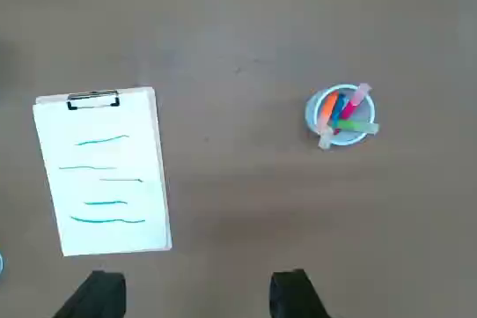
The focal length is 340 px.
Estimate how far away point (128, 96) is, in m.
0.605
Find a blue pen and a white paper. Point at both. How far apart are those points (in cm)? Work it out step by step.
Blue pen: pixel (339, 107), depth ≈ 54.6 cm
White paper: pixel (100, 175), depth ≈ 64.0 cm
Difference in the image plane ≈ 43.1 cm
Depth difference = 64.0 - 54.6 = 9.4 cm
Distance = sqrt(difference in the image plane^2 + depth difference^2) = sqrt(43.1^2 + 9.4^2) = 44.1 cm
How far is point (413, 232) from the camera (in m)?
0.634
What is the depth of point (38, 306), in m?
0.704
